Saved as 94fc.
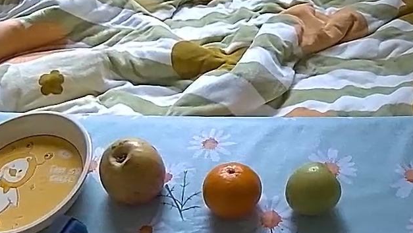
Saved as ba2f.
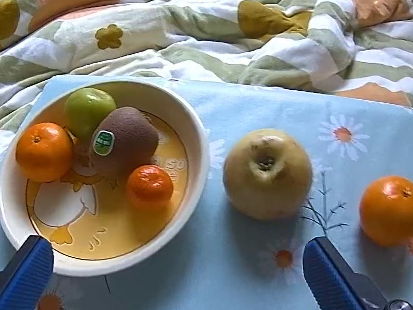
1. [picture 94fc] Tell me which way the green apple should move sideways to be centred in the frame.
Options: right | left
left
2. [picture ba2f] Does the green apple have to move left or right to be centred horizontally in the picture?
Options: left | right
right
